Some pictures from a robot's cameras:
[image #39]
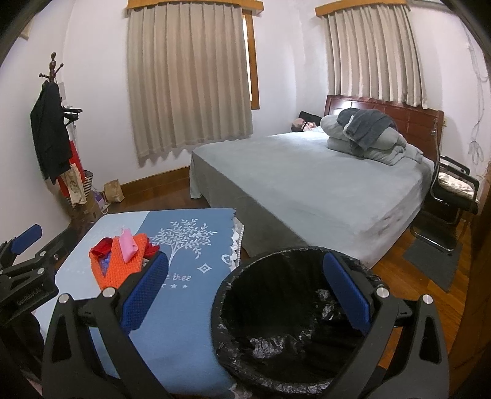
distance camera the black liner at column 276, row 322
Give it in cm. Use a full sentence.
The distance between the lens and the black liner at column 276, row 322 is 39.3 centimetres.
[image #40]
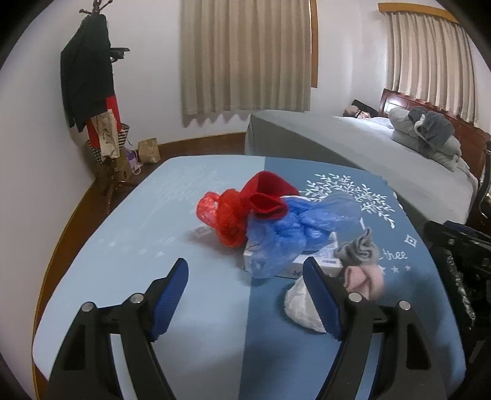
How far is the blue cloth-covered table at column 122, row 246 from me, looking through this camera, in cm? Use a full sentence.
The estimated depth of the blue cloth-covered table at column 122, row 246 from the camera is 22.7 centimetres.
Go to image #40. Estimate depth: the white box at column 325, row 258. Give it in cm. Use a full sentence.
The distance from the camera to the white box at column 325, row 258 is 17.9 centimetres.
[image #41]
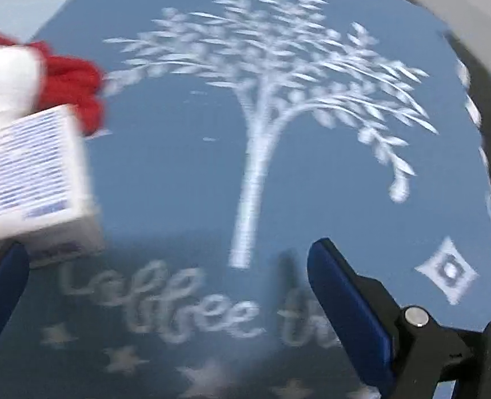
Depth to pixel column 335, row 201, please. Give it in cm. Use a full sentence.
Pixel column 335, row 201 appears at a camera distance of 15.1 centimetres.
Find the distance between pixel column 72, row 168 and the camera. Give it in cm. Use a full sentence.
In camera coordinates, pixel column 72, row 168 has a depth of 11.0 centimetres.
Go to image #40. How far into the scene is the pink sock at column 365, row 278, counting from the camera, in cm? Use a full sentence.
Along the camera's viewing axis, the pink sock at column 365, row 278 is 14.5 centimetres out.
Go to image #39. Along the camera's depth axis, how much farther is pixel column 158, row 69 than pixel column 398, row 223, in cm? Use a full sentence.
From the viewpoint, pixel column 158, row 69 is farther than pixel column 398, row 223 by approximately 77.8 centimetres.
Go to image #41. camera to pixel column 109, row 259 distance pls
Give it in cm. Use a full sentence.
Pixel column 109, row 259 lies at roughly 12.7 centimetres from the camera.
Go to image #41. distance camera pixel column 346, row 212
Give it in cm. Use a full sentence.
The scene depth at pixel column 346, row 212 is 14.8 centimetres.
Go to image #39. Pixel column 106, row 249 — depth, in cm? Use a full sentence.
The z-distance from the camera to pixel column 106, row 249 is 36.2 centimetres.
